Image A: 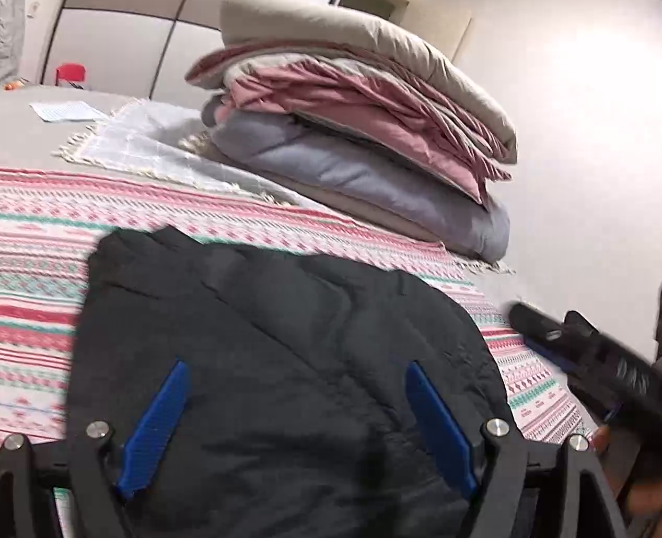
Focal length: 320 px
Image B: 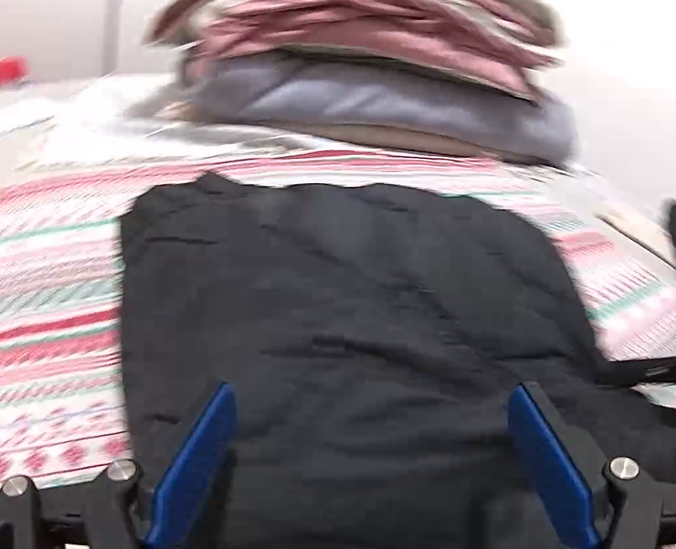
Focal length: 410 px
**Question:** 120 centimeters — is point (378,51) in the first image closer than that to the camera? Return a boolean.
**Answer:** true

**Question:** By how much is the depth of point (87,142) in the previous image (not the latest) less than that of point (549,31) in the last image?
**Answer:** 27.8 centimeters

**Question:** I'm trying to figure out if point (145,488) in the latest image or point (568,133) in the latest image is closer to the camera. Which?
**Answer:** point (145,488) in the latest image

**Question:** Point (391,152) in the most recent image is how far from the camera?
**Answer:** 74.5 centimeters

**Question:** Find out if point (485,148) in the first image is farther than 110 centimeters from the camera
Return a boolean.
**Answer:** false

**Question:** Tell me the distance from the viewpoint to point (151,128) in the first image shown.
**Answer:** 66.6 centimeters

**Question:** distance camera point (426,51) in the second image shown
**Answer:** 65.5 centimeters

